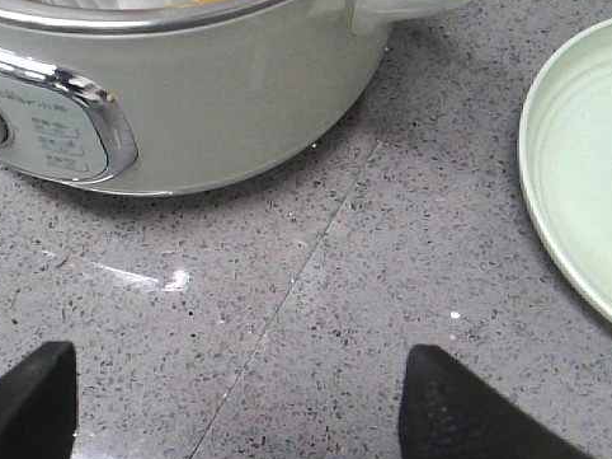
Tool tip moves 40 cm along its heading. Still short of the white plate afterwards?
No
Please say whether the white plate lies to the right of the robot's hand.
Yes
